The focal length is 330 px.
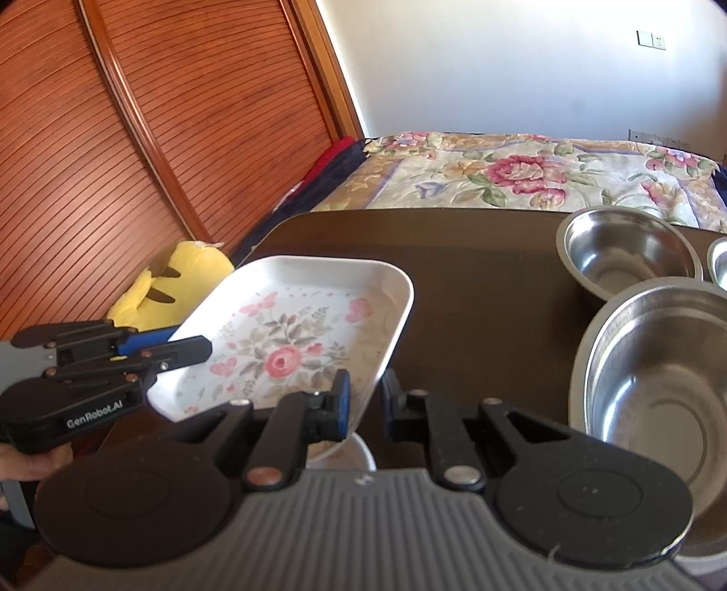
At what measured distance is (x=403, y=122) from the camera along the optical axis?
2.01m

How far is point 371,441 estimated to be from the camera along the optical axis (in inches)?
8.12

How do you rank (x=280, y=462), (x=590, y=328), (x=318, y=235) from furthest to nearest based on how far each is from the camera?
1. (x=318, y=235)
2. (x=590, y=328)
3. (x=280, y=462)

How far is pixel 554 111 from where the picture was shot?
1.48m

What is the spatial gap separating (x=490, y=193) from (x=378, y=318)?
835 millimetres

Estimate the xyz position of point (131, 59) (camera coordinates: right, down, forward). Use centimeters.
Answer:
(-59.2, -60.2, 52.3)

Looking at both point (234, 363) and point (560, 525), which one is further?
point (234, 363)

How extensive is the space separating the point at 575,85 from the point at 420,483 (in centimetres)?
207.7

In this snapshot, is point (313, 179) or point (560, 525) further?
point (313, 179)

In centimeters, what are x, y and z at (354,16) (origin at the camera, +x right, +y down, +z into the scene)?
(-7.6, -177.0, 155.6)

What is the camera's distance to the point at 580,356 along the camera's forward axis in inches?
5.67

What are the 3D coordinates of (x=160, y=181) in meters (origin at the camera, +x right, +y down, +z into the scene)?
(-0.529, -0.301, 0.710)

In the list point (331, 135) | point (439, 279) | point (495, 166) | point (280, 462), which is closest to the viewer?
point (280, 462)

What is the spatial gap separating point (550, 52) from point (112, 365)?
6.848ft

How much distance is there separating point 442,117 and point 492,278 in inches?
77.68

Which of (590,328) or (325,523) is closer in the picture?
(325,523)

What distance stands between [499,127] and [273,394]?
82.06 inches

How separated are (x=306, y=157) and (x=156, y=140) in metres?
0.59

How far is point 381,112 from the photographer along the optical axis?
202.6 cm

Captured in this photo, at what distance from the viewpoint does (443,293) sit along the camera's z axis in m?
0.29

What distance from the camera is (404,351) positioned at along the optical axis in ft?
0.85

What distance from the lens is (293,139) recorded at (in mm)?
1070

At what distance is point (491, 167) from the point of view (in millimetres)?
1001
